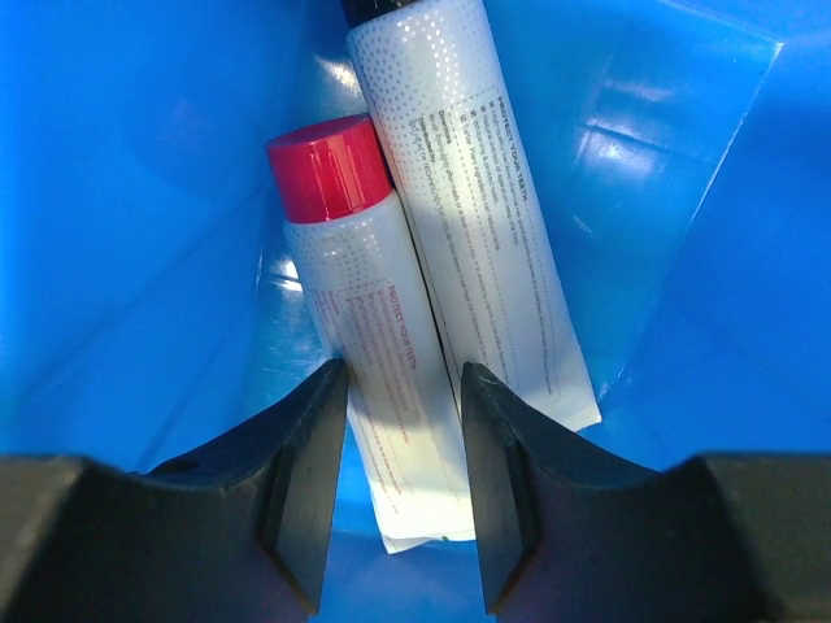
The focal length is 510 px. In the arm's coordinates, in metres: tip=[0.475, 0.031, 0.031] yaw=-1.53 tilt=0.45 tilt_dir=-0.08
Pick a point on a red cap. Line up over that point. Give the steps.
Red cap: at (327, 165)
Spot straight below the gripper: (402, 374)
Offset right in the picture ≈ -0.018 m
Offset up in the picture ≈ 0.061 m
Picture right, in the arm's axes = (cos(yaw), sin(yaw)) = (cos(-1.53), sin(-1.53)) = (0.041, -0.999)
Picture up, in the arm's axes = (-sin(yaw), cos(yaw)) = (0.999, 0.041)
Move = offset right * picture right + offset up * picture up = -0.018 * (0.041, -0.999) + 0.061 * (0.999, 0.041) = (0.060, 0.020) m
Target = tip + move = (0.475, 0.031) + (0.060, 0.020) = (0.535, 0.051) m
Length of the move = sqrt(0.060^2 + 0.020^2) = 0.063 m
Lined up to begin with (within 0.02 m)? 0.063 >= 0.02, so no
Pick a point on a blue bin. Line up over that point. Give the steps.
Blue bin: at (673, 122)
Spot straight below the gripper: (402, 374)
Offset right in the picture ≈ 0.077 m
Offset up in the picture ≈ 0.068 m
Picture right, in the arm's axes = (cos(yaw), sin(yaw)) = (cos(-1.53), sin(-1.53)) = (0.041, -0.999)
Picture up, in the arm's axes = (-sin(yaw), cos(yaw)) = (0.999, 0.041)
Move = offset right * picture right + offset up * picture up = 0.077 * (0.041, -0.999) + 0.068 * (0.999, 0.041) = (0.071, -0.074) m
Target = tip + move = (0.475, 0.031) + (0.071, -0.074) = (0.546, -0.043) m
Length of the move = sqrt(0.071^2 + (-0.074)^2) = 0.103 m
Lined up to begin with (within 0.02 m)? 0.103 >= 0.02, so no
